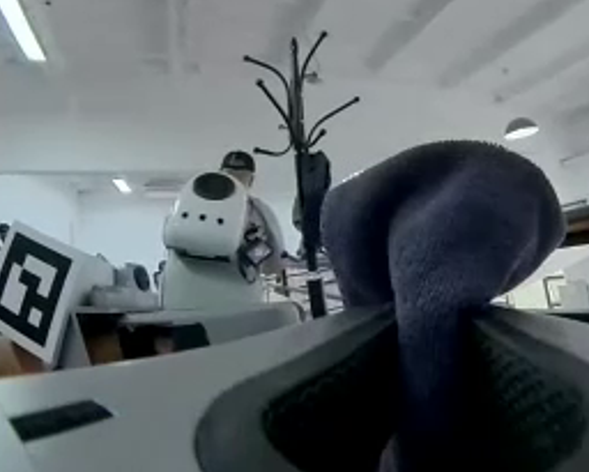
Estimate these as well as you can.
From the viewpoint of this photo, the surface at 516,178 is 93 millimetres away.
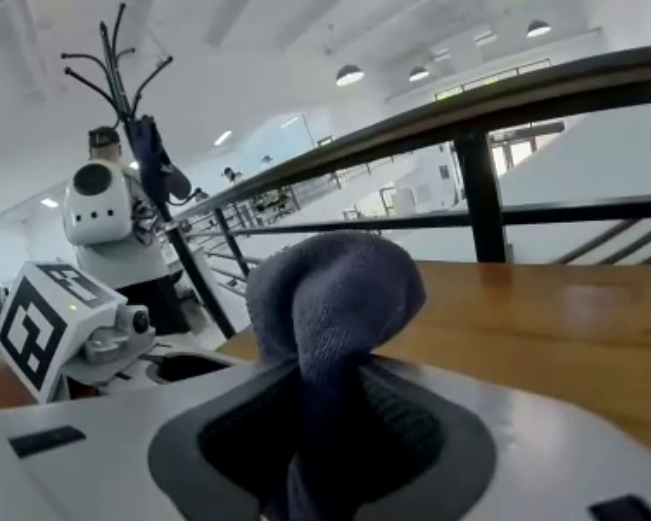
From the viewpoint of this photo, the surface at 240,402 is 71 millimetres away.
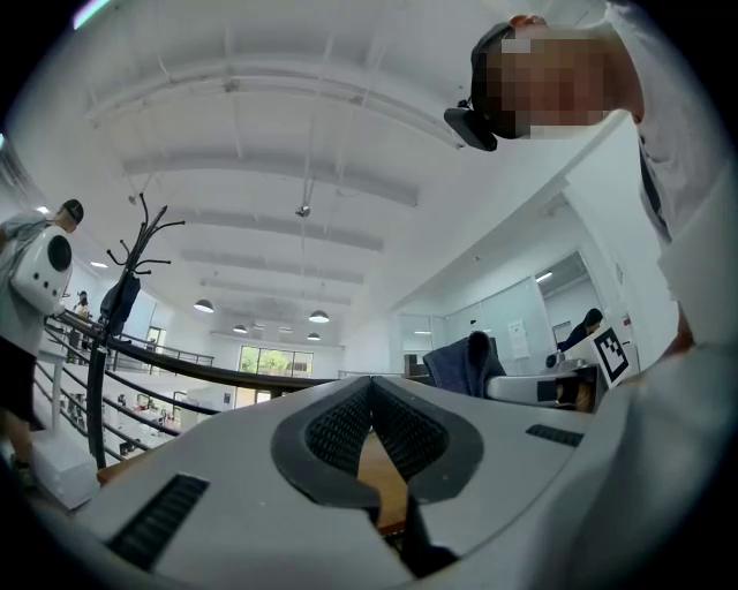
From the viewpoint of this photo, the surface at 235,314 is 6307 millimetres away.
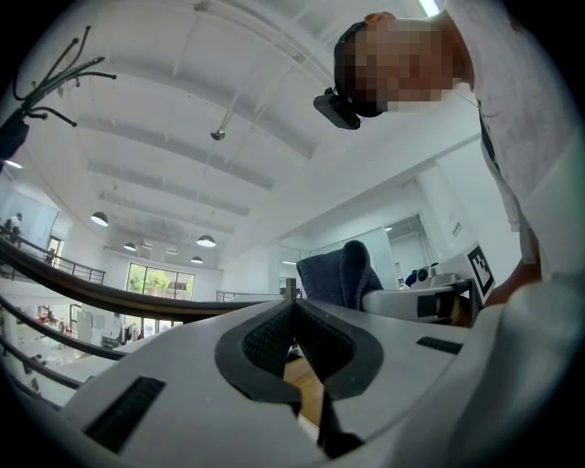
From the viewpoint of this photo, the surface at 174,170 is 3044 millimetres away.
